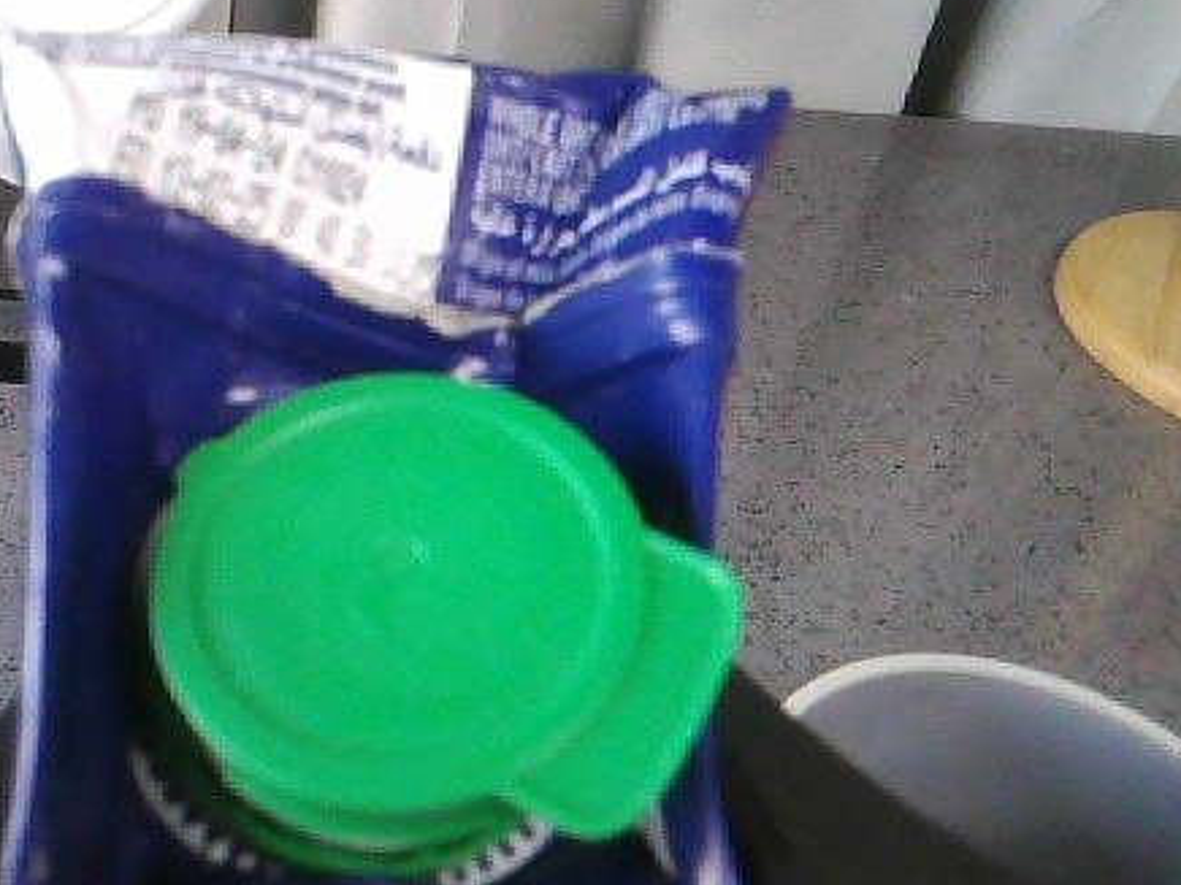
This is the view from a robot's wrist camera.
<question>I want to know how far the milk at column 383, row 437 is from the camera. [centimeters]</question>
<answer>8 cm</answer>
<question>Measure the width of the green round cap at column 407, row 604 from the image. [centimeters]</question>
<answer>3 cm</answer>
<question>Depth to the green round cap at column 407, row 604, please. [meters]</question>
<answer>0.08 m</answer>
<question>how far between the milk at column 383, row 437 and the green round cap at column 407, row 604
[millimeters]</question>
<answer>10 mm</answer>
